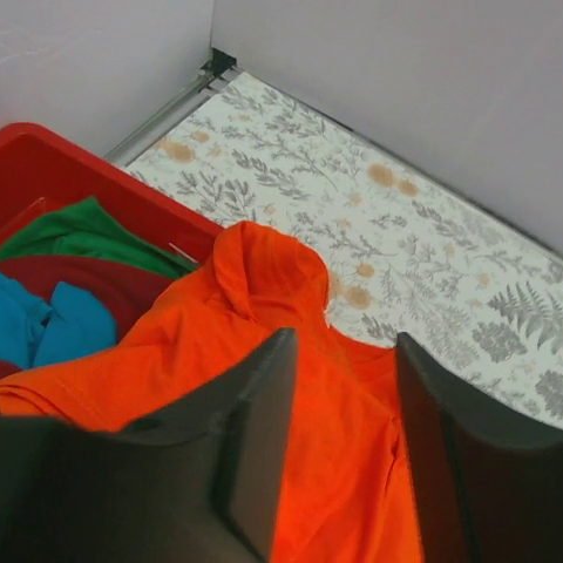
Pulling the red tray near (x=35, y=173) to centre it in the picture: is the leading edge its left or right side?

right

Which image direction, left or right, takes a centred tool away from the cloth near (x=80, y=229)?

right

